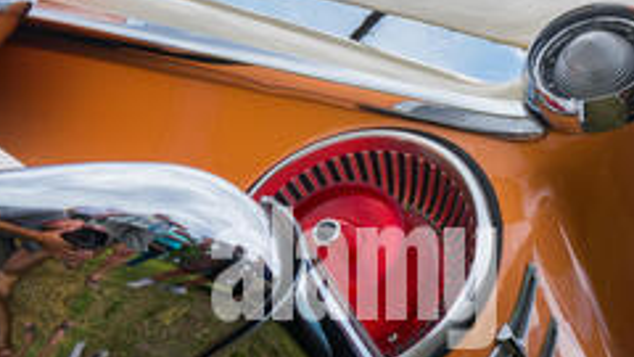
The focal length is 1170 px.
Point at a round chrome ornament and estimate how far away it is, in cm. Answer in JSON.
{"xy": [598, 70], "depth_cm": 91.4}
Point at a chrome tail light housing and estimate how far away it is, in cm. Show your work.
Position in the image: (394, 234)
Endpoints: (326, 141), (466, 329)
Apparent span = sqrt((466 - 326)^2 + (329 - 141)^2) = 234 px
True span ≈ 17.4 cm
Depth = focal length * true span / apparent span = 1170 * 17.4 / 234 = 87.0 cm
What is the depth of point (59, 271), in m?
0.572
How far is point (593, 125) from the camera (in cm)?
91.0
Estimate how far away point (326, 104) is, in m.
0.930
